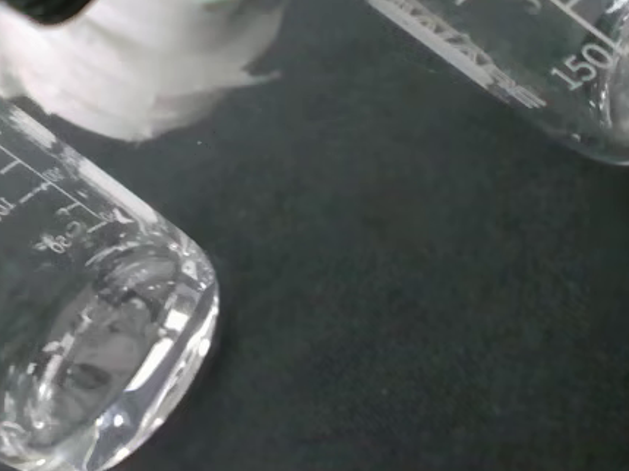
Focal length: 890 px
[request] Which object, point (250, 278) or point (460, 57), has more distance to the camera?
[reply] It would be point (250, 278).
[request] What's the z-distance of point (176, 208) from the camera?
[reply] Approximately 9.7 inches.
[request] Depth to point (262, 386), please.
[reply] The depth is 6.9 inches.
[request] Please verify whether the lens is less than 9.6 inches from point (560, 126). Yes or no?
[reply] yes
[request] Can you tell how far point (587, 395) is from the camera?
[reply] It's about 5.0 inches away.
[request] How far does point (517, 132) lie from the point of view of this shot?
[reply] I'd say 6.8 inches.
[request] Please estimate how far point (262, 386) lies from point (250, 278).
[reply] About 1.3 inches apart.
